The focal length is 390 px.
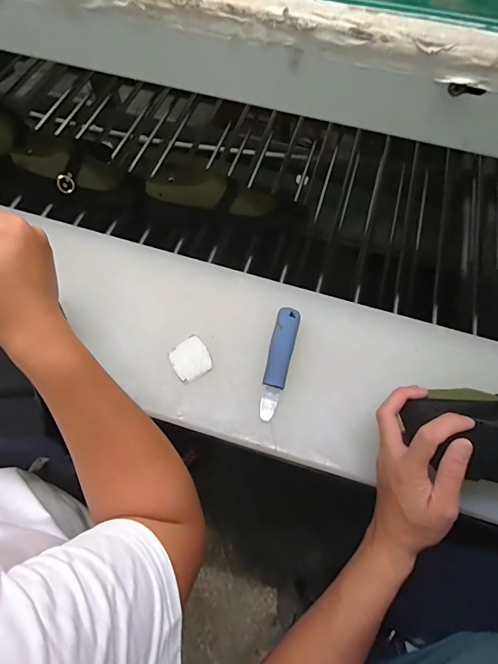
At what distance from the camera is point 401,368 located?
0.54 metres

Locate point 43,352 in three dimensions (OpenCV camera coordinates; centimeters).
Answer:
(-15.7, 1.6, 30.0)

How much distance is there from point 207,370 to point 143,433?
17.6cm

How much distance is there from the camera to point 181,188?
2.085ft

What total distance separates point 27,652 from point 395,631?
0.46 metres

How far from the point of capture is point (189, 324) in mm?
548

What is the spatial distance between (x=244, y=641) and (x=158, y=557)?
3.029 ft

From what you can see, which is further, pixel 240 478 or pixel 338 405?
pixel 240 478

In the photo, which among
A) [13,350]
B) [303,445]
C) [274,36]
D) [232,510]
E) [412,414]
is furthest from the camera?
[232,510]

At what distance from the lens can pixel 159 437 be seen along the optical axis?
364 mm

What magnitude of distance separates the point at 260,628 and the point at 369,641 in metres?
0.77

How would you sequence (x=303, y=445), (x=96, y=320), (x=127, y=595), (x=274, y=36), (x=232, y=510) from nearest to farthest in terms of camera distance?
(x=127, y=595) → (x=274, y=36) → (x=303, y=445) → (x=96, y=320) → (x=232, y=510)

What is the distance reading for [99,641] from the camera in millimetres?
212

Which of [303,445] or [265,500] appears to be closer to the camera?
[303,445]

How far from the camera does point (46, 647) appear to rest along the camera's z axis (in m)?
0.18

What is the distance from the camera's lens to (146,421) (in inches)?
14.15

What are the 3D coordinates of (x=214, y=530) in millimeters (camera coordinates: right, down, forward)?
(-94, 537, 1062)

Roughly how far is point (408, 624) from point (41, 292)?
54.7 cm

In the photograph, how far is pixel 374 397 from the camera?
510mm

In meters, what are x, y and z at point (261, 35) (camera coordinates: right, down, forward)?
(0.011, -0.263, 0.348)

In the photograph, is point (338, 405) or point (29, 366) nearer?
point (29, 366)

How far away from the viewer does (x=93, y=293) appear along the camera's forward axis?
567 mm

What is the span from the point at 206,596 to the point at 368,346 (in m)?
0.88
